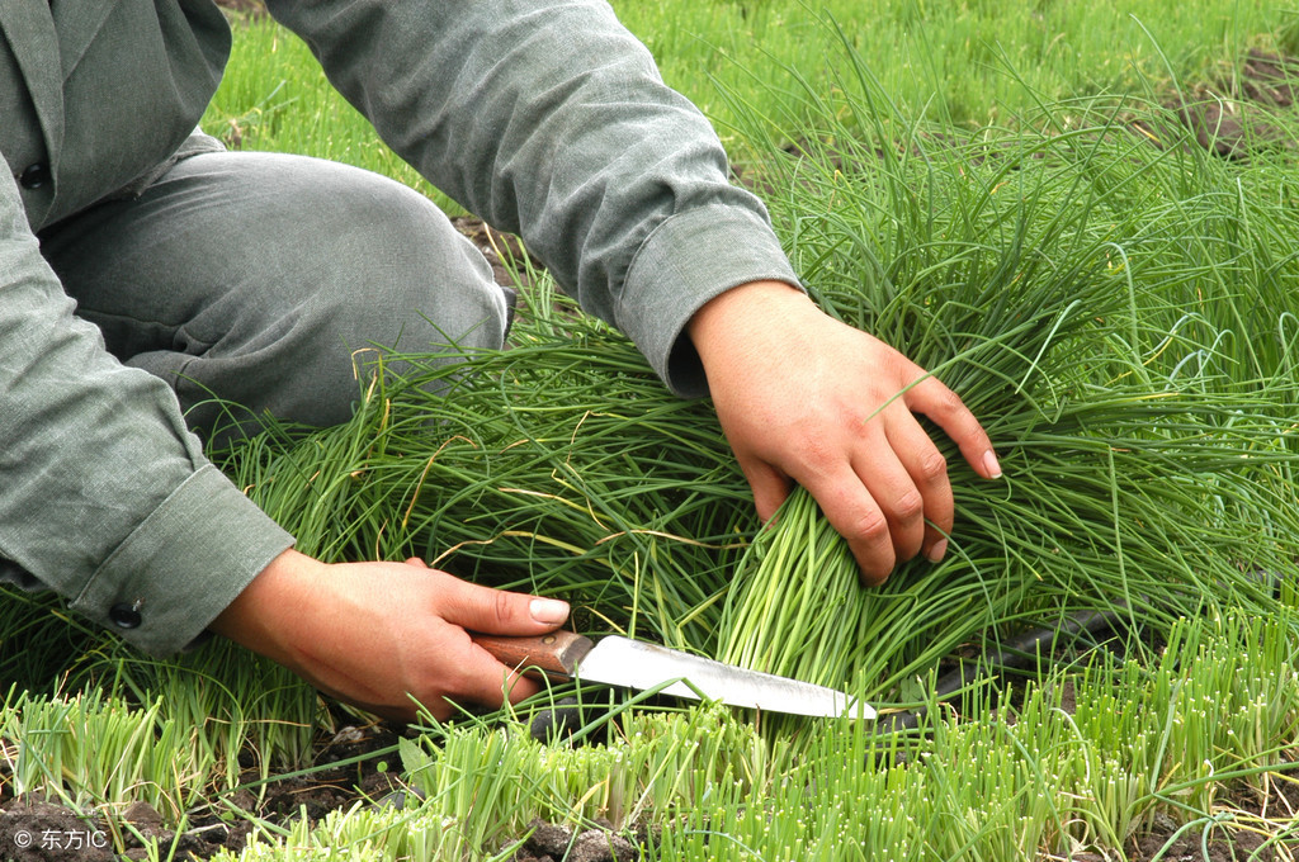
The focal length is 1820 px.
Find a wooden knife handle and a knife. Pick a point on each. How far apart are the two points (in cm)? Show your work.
Wooden knife handle: at (538, 650), depth ≈ 102.3 cm
Knife: at (665, 668), depth ≈ 98.9 cm
Offset in the image plane ≈ 7.1 cm
Depth offset = 102.3 - 98.9 = 3.4 cm
Total distance = sqrt(offset in the image plane^2 + depth offset^2) = sqrt(7.1^2 + 3.4^2) = 7.9 cm
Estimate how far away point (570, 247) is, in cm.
117.2
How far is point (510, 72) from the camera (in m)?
1.18
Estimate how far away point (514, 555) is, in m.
1.18
